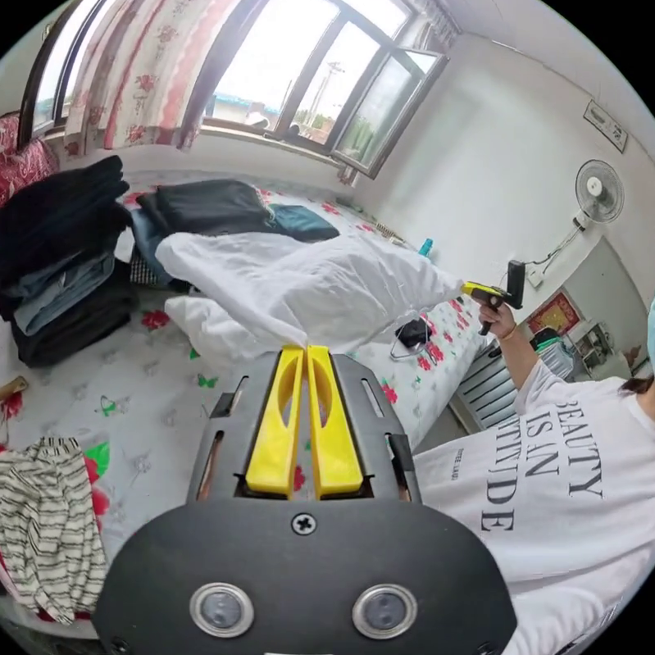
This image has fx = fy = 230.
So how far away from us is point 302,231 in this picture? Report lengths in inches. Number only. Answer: 25.8
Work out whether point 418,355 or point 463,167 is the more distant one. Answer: point 463,167
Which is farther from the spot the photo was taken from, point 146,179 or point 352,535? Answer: point 146,179
